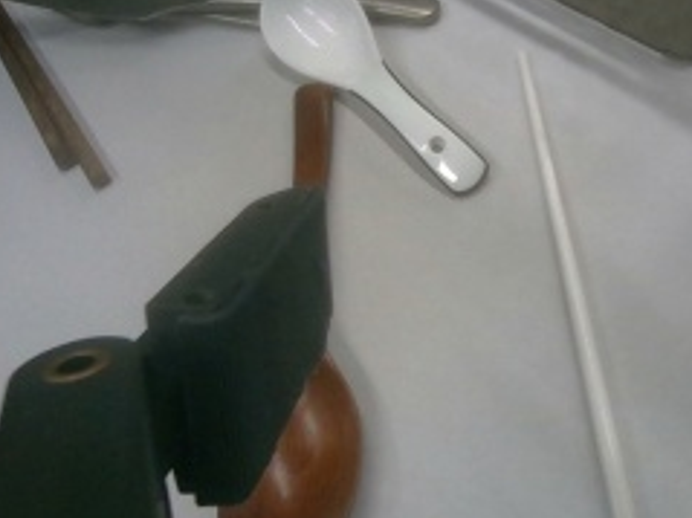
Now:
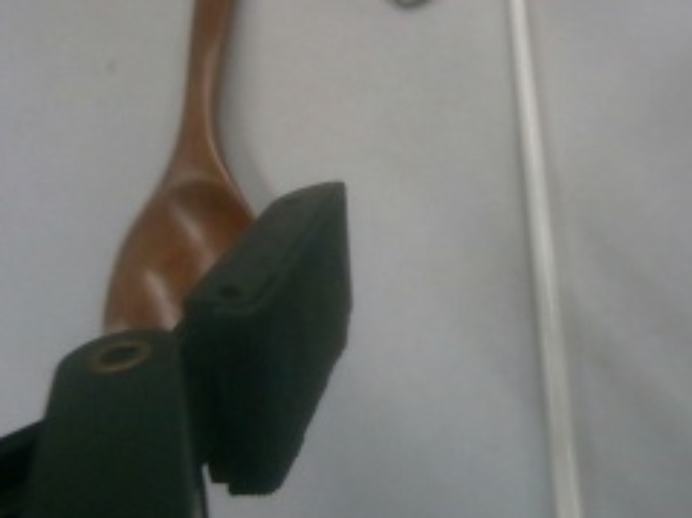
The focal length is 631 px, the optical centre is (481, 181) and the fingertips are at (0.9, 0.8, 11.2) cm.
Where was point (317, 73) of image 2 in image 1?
[391, 257]
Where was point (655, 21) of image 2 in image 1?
[668, 186]
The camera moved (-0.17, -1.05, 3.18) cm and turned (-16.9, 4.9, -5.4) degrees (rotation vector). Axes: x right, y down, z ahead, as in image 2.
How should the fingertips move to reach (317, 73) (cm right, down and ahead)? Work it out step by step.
Match in image 1: (391, 257)
Lens distortion: small
Without the rotation = (391, 257) rotated by (16.9, -4.9, 5.4) degrees = (336, 57)
Shift in x = 336 − 317 = 19 px
Pixels from centre = 336 − 481 = -145 px
Depth = (focal length × move right − pixels from centre × move ahead) / shift = (631 × (-0.17) − (-145) × 3.18) / 19 = (-107.27 − (-461.1)) / 19 = 353.83 / 19 = 18.6 cm
Right of the camera = (x − centre x) × depth / focal length = (317 − 481) × 18.6 / 631 = -4.8 cm
Down from the camera = (y − centre y) × depth / focal length = (73 − 181) × 18.6 / 631 = -3.2 cm
From the fingertips = (right, down, depth) − fingertips = (-4.8, -3.2, 18.6) − (0.9, 0.8, 11.2) = (-5.7, -4.0, 7.4) cm
If I closed now, would that point be between the fingertips? no
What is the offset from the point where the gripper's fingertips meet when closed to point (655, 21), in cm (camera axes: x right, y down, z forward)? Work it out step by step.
Match in image 1: (668, 186)
Lens distortion: small
Without the rotation = (668, 186) rotated by (16.9, -4.9, 5.4) degrees = (624, 13)
Shift in x = 624 − 655 = -31 px
Pixels from centre = 624 − 481 = 143 px
Depth = (focal length × move right − pixels from centre × move ahead) / shift = (631 × (-0.17) − 143 × 3.18) / (-31) = (-107.27 − 454.74) / (-31) = -562.01 / (-31) = 18.1 cm
Right of the camera = (x − centre x) × depth / focal length = (655 − 481) × 18.1 / 631 = 5.0 cm
Down from the camera = (y − centre y) × depth / focal length = (21 − 181) × 18.1 / 631 = -4.6 cm
From the fingertips = (right, down, depth) − fingertips = (5.0, -4.6, 18.1) − (0.9, 0.8, 11.2) = (4.1, -5.4, 6.9) cm
If I closed now, would that point be between the fingertips? no
